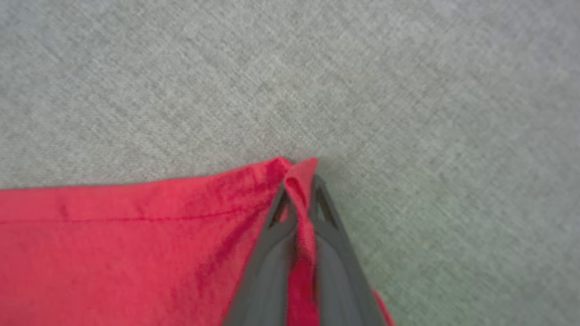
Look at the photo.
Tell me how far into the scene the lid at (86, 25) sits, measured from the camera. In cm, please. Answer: I'd need a view that shows the lid, and this one doesn't.
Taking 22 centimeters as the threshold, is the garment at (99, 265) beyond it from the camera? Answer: No.
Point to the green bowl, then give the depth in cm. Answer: The camera can't see the green bowl from here.
